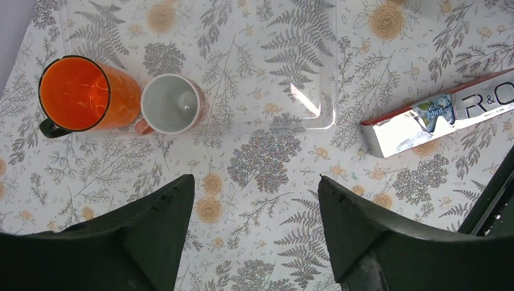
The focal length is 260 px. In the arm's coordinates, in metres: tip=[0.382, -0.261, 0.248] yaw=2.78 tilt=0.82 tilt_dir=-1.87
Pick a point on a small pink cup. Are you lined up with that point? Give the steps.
Small pink cup: pixel (171, 104)
Spot straight below the gripper: (267, 152)
Gap right in the picture ≈ -0.135 m
Gap up in the picture ≈ 0.069 m
Picture right, in the arm's axes = (cos(yaw), sin(yaw)) = (cos(2.78), sin(2.78)) = (-0.935, 0.354)
Picture up, in the arm's axes = (-sin(yaw), cos(yaw)) = (-0.354, -0.935)
Move = gap right × picture right + gap up × picture up = -0.135 × (-0.935, 0.354) + 0.069 × (-0.354, -0.935) = (0.102, -0.112) m
Goal = tip + move = (0.382, -0.261) + (0.102, -0.112) = (0.484, -0.373) m
Length of the move = √(0.102² + (-0.112)²) = 0.151 m
Lined up (within 0.02 m)? 0.151 ≥ 0.02, so no
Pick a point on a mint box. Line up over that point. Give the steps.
Mint box: pixel (424, 118)
Spot straight below the gripper: (267, 152)
Gap right in the picture ≈ 0.198 m
Gap up in the picture ≈ 0.047 m
Picture right, in the arm's axes = (cos(yaw), sin(yaw)) = (cos(2.78), sin(2.78)) = (-0.935, 0.354)
Picture up, in the arm's axes = (-sin(yaw), cos(yaw)) = (-0.354, -0.935)
Move = gap right × picture right + gap up × picture up = 0.198 × (-0.935, 0.354) + 0.047 × (-0.354, -0.935) = (-0.202, 0.026) m
Goal = tip + move = (0.382, -0.261) + (-0.202, 0.026) = (0.180, -0.235) m
Length of the move = √((-0.202)² + 0.026²) = 0.204 m
Lined up before the move (within 0.02 m)? 0.204 ≥ 0.02, so no
